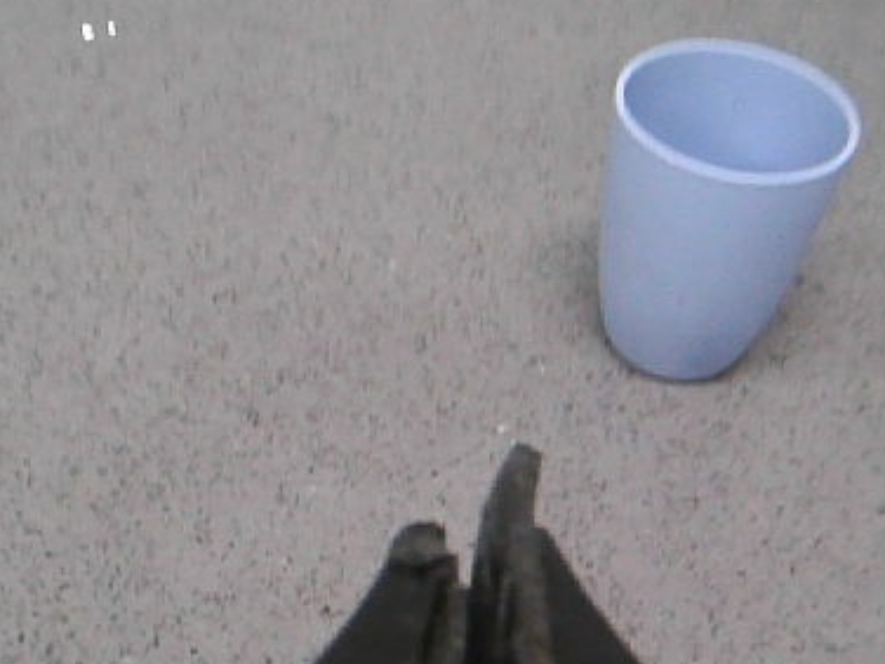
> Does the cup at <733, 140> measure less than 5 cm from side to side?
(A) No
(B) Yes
A
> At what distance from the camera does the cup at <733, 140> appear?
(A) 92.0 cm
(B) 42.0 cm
B
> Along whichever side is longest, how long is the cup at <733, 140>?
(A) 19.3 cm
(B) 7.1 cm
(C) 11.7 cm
C
